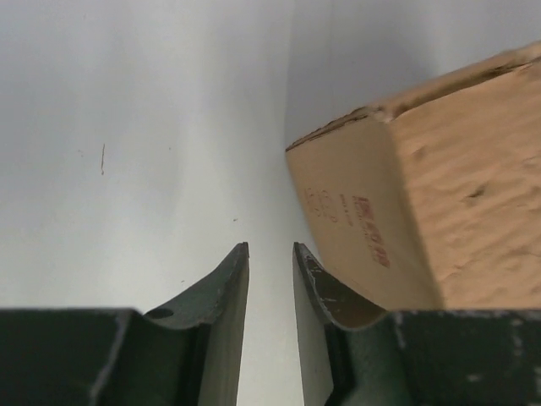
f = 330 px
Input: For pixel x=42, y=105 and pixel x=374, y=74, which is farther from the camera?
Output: pixel x=374, y=74
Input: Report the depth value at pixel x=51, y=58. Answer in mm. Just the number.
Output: 269
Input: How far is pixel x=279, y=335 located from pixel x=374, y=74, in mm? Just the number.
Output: 267
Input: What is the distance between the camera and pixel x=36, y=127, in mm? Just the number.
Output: 270
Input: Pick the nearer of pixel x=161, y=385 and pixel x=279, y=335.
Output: pixel x=161, y=385
